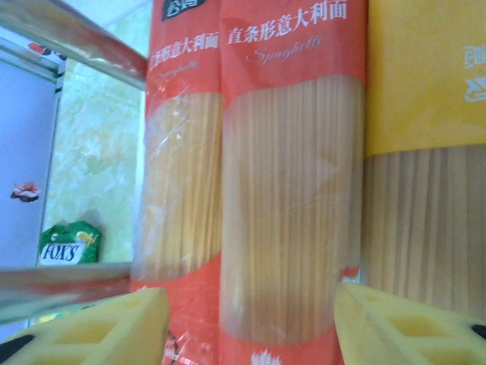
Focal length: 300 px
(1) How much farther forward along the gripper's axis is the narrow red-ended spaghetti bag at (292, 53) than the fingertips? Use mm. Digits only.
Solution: 85
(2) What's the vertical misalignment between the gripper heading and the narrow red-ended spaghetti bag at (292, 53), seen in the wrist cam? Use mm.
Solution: 69 up
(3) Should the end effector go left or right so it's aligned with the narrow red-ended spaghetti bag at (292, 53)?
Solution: right
